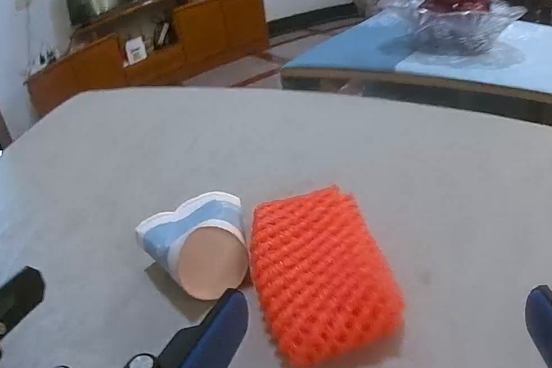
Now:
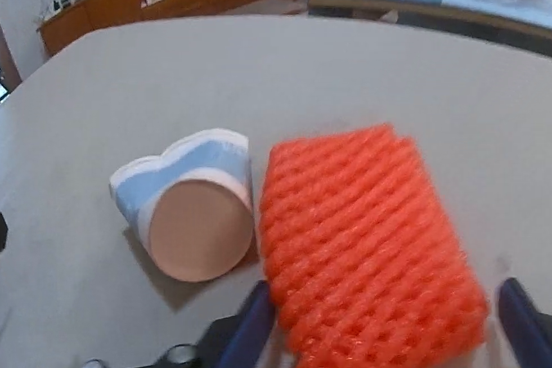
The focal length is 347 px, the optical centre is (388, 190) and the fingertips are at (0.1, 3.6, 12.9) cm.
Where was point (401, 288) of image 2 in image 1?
[341, 292]
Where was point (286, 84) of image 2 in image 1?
[263, 154]
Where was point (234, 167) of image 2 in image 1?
[233, 219]
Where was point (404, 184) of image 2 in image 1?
[345, 227]
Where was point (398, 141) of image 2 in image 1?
[342, 198]
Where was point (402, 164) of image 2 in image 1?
[344, 213]
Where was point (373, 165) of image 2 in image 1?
[324, 216]
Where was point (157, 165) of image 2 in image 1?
[174, 218]
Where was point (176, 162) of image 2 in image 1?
[189, 215]
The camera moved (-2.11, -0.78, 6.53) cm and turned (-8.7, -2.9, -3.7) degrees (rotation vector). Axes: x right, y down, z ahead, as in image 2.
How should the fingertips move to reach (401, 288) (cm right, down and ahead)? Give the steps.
Match in image 1: (341, 292)
Lens distortion: small
Without the rotation = (341, 292) rotated by (8.7, 2.9, 3.7) degrees = (355, 234)
Disparity in y = 234 - 288 = -54 px
Pixels from centre = 234 - 190 = 44 px
Depth = (focal length * move down - pixels from centre * move ahead) / disparity = (347 * (-0.78) - 44 * 6.53) / (-54) = (-270.66 - 287.32) / (-54) = -557.98 / (-54) = 10.3 cm
Right of the camera = (x - centre x) * depth / focal length = (401 - 388) * 10.3 / 347 = 0.4 cm
Down from the camera = (y - centre y) * depth / focal length = (288 - 190) * 10.3 / 347 = 2.9 cm
Offset = (right, down, depth) - fingertips = (0.4, 2.9, 10.3) - (0.1, 3.6, 12.9) = (0.3, -0.7, -2.6) cm
Would closing now pinch that exact spot? maybe
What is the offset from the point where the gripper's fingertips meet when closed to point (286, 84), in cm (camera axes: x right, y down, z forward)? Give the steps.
Match in image 1: (263, 154)
Lens distortion: small
Without the rotation = (263, 154) rotated by (8.7, 2.9, 3.7) degrees = (283, 93)
Disparity in y = 93 - 84 = 9 px, too small to triangulate
Depth by eye ~ 25.8 cm
Right of the camera ~ -8.1 cm
Down from the camera ~ -8.5 cm
Offset = (right, down, depth) - fingertips = (-8.1, -8.5, 25.8) - (0.1, 3.6, 12.9) = (-8.2, -12.1, 12.9) cm
Would closing now pinch that exact spot? no
